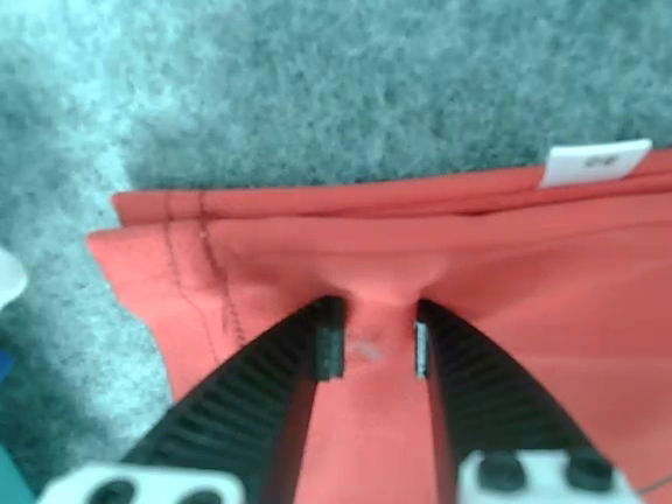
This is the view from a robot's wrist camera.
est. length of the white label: 20 mm
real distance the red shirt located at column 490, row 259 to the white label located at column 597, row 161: 30 mm
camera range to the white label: 106 mm
